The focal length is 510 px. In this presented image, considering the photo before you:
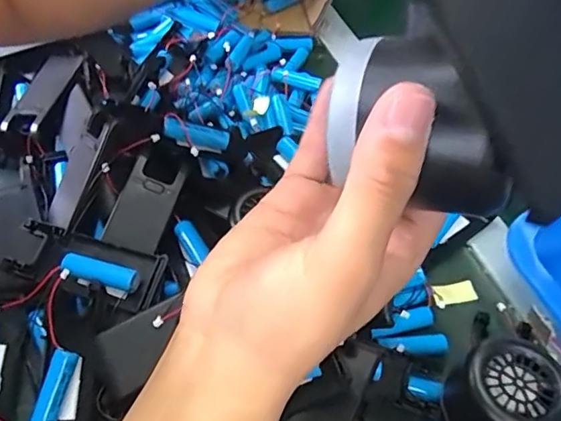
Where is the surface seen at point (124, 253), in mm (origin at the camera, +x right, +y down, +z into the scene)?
(-101, 28, 324)

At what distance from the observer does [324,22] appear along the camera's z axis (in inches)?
22.26

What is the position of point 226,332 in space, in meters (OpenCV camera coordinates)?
(-0.018, 0.040, 0.168)

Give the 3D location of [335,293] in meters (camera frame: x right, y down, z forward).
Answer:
(0.016, 0.025, 0.153)

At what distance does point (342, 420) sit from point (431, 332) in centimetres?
11.2

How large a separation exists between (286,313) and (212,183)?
0.240 m

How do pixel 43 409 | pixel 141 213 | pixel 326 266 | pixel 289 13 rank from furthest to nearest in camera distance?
pixel 289 13 > pixel 141 213 > pixel 43 409 > pixel 326 266

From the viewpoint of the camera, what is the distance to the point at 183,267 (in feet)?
1.118

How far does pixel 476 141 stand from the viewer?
0.153 meters

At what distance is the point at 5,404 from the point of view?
0.297m

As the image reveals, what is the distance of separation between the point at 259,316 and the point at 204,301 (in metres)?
0.031

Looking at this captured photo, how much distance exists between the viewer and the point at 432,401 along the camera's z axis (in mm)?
333

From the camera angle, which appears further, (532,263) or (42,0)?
(532,263)

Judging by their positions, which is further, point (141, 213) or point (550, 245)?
point (550, 245)

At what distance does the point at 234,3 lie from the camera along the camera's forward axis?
55.2cm

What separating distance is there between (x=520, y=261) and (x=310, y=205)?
0.773ft

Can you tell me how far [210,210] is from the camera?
1.226 ft

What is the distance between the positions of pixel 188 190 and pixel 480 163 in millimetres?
254

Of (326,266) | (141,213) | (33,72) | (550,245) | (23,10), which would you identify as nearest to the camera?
(326,266)

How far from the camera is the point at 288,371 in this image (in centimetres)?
16.6

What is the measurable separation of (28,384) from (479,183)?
29.0 centimetres

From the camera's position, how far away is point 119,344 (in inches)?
10.80

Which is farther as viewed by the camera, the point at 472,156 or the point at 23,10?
the point at 23,10
